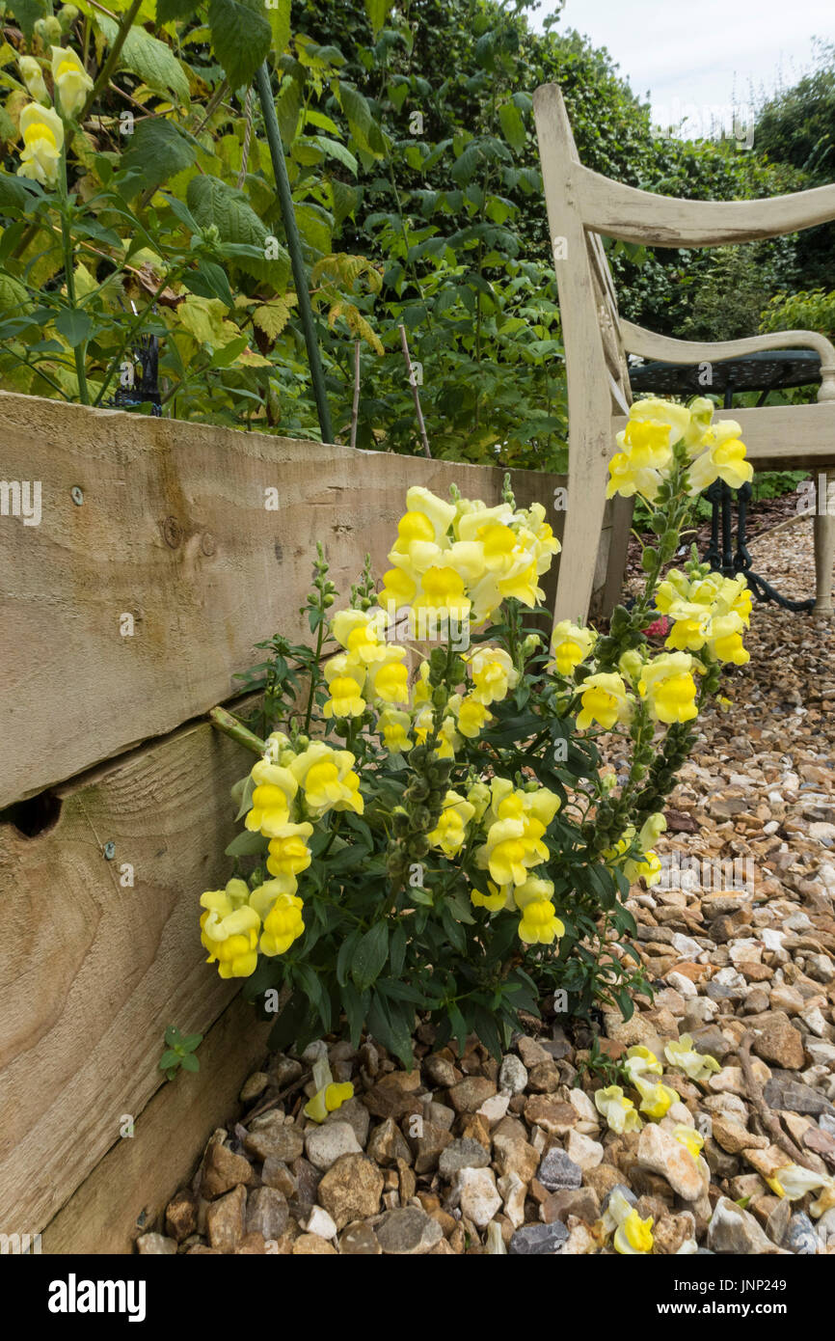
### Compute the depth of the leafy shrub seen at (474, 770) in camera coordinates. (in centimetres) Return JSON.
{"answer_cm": 86.4}

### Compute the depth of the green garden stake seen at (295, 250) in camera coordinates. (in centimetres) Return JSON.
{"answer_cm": 105.2}

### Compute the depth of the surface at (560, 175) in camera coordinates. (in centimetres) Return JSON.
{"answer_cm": 147.0}

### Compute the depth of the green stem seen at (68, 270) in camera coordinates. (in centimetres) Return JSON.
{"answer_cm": 74.6}

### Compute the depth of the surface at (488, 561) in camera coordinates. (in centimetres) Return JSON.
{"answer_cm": 68.5}

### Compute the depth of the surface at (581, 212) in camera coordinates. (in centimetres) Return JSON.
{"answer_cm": 146.5}

